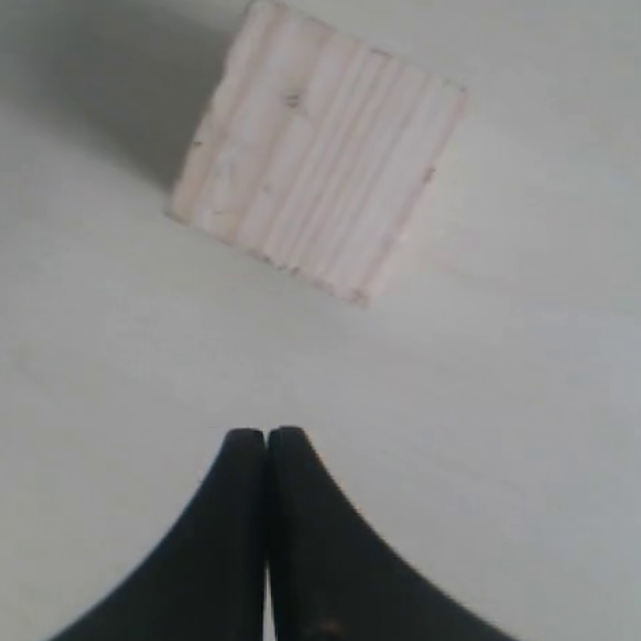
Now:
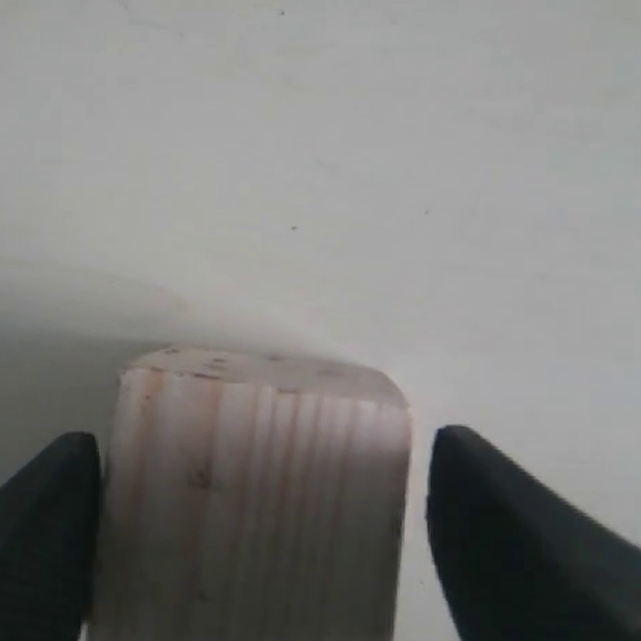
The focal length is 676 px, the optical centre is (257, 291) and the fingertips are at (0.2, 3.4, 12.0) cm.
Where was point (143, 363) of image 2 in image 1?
out of view
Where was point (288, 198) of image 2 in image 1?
out of view
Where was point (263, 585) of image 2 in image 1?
[314, 192]
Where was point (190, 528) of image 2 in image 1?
[272, 135]
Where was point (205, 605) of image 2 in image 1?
[267, 196]
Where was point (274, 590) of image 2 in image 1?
[321, 198]
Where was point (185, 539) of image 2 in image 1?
[266, 142]
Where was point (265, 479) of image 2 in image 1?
[342, 115]
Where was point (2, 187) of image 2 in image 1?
out of view
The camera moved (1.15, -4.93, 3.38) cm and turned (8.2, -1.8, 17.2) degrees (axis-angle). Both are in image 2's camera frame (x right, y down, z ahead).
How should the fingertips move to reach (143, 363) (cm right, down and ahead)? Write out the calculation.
In image 1: out of view, so can't triangulate
Depth ≈ 11.5 cm
Right of the camera = (x − centre x) × depth / focal length = (143 − 257) × 11.5 / 676 = -1.9 cm
Down from the camera = (y − centre y) × depth / focal length = (363 − 291) × 11.5 / 676 = 1.2 cm
Offset = (right, down, depth) − fingertips = (-1.9, 1.2, 11.5) − (0.2, 3.4, 12.0) = (-2.1, -2.2, -0.5) cm
Between the fingers? no
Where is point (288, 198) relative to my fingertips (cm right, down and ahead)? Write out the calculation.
In image 1: out of view, so can't triangulate
Depth ≈ 15.4 cm
Right of the camera = (x − centre x) × depth / focal length = (288 − 257) × 15.4 / 676 = 0.7 cm
Down from the camera = (y − centre y) × depth / focal length = (198 − 291) × 15.4 / 676 = -2.1 cm
Offset = (right, down, depth) − fingertips = (0.7, -2.1, 15.4) − (0.2, 3.4, 12.0) = (0.5, -5.5, 3.4) cm
Between the fingers? no
